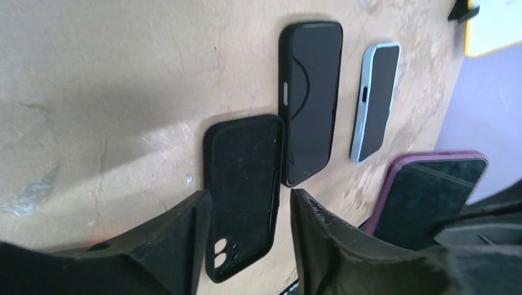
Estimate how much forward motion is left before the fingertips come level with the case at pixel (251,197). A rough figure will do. 5 centimeters
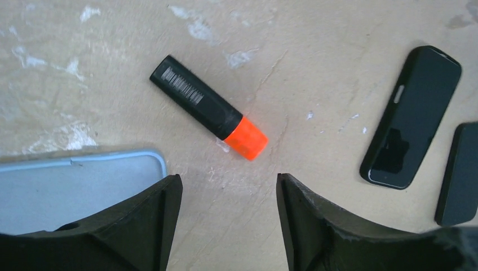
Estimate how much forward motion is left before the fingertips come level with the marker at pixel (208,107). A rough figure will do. 6 centimeters
